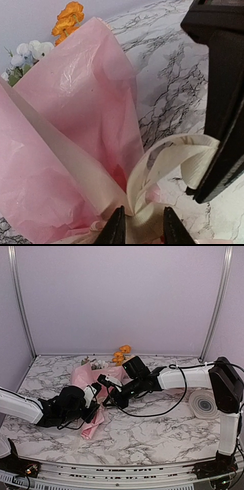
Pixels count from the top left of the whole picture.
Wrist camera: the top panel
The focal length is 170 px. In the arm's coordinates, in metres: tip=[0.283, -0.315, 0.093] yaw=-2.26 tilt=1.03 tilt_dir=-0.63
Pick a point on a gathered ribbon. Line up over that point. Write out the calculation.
Gathered ribbon: pixel (165, 157)
Where the gripper would land: (144, 214)
Error right in the picture: about 0.013 m
Error up in the picture: about 0.024 m
Picture right, in the arm's axes = (cos(yaw), sin(yaw)) = (cos(-2.26), sin(-2.26)) = (-0.636, -0.772)
Picture up, in the arm's axes = (-sin(yaw), cos(yaw)) = (0.772, -0.636)
Move = error right * picture right + error up * picture up = 0.013 * (-0.636, -0.772) + 0.024 * (0.772, -0.636) = (0.010, -0.025) m
New position = tip + move = (0.283, -0.315) + (0.010, -0.025) = (0.293, -0.340) m
Length of the move = sqrt(0.010^2 + (-0.025)^2) = 0.027 m
Lined up before the move (within 0.02 m)? 0.027 >= 0.02, so no
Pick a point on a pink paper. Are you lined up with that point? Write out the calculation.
Pink paper: pixel (78, 101)
Where the gripper would land: (144, 214)
Error right in the picture: about -0.081 m
Error up in the picture: about 0.125 m
Picture right, in the arm's axes = (cos(yaw), sin(yaw)) = (cos(-2.26), sin(-2.26)) = (-0.636, -0.772)
Picture up, in the arm's axes = (-sin(yaw), cos(yaw)) = (0.772, -0.636)
Move = error right * picture right + error up * picture up = -0.081 * (-0.636, -0.772) + 0.125 * (0.772, -0.636) = (0.148, -0.017) m
New position = tip + move = (0.283, -0.315) + (0.148, -0.017) = (0.431, -0.332) m
Length of the move = sqrt(0.148^2 + (-0.017)^2) = 0.149 m
Lined up (within 0.02 m)? 0.149 >= 0.02, so no
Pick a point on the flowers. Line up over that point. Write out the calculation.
Flowers: pixel (67, 18)
Where the gripper would land: (144, 214)
Error right in the picture: about -0.171 m
Error up in the picture: about 0.371 m
Picture right, in the arm's axes = (cos(yaw), sin(yaw)) = (cos(-2.26), sin(-2.26)) = (-0.636, -0.772)
Picture up, in the arm's axes = (-sin(yaw), cos(yaw)) = (0.772, -0.636)
Move = error right * picture right + error up * picture up = -0.171 * (-0.636, -0.772) + 0.371 * (0.772, -0.636) = (0.395, -0.104) m
New position = tip + move = (0.283, -0.315) + (0.395, -0.104) = (0.678, -0.419) m
Length of the move = sqrt(0.395^2 + (-0.104)^2) = 0.408 m
Lined up before the move (within 0.02 m)? 0.408 >= 0.02, so no
